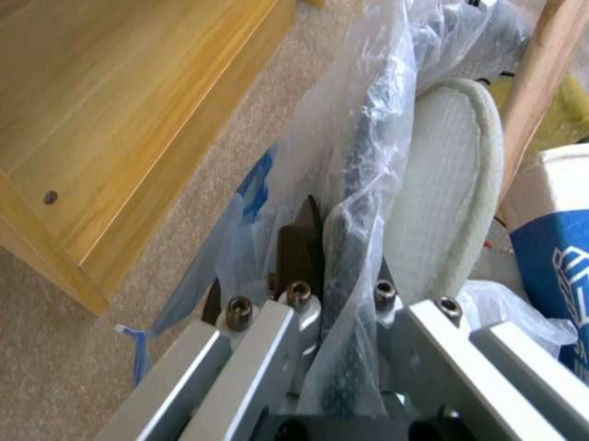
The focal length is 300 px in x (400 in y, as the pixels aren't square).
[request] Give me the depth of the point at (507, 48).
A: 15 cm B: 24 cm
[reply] A
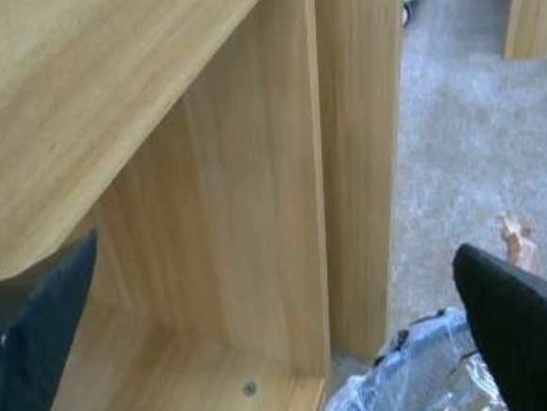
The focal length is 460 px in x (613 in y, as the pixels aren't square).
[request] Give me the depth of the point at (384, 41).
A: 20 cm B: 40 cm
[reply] B
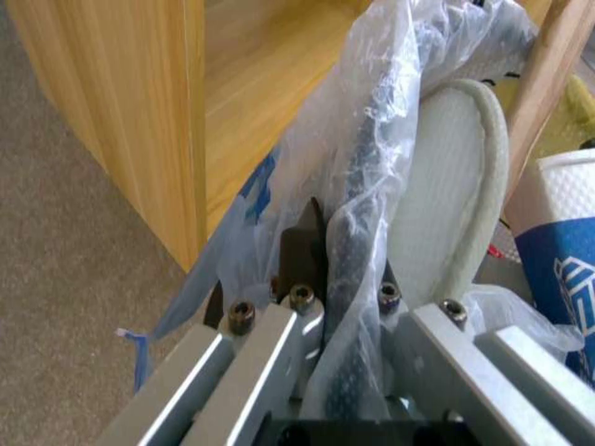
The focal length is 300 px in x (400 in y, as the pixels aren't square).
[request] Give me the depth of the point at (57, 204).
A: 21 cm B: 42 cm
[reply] B
